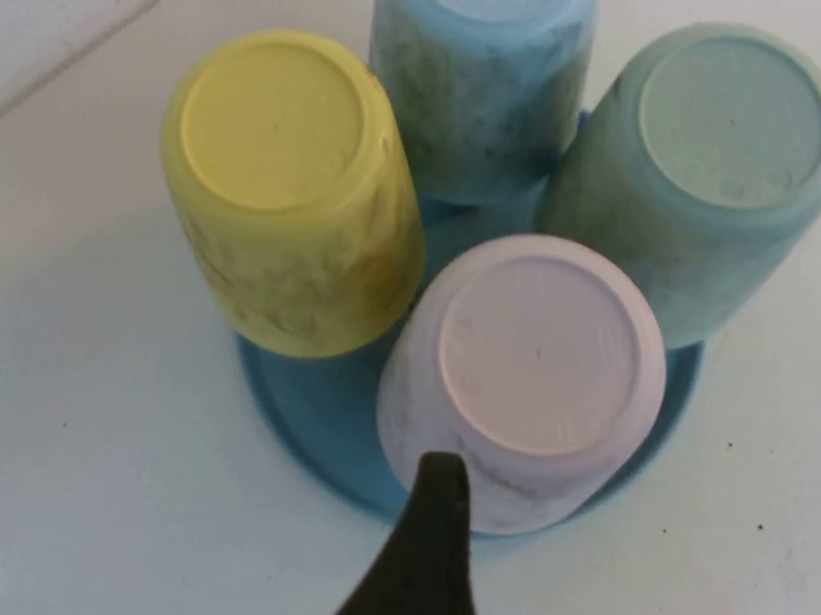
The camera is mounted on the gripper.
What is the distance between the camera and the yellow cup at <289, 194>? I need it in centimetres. 18.1 centimetres
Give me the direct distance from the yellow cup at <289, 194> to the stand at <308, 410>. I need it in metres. 0.166 metres
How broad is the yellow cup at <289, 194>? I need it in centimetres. 6.0 centimetres
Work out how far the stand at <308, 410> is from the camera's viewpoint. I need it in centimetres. 33.2 centimetres
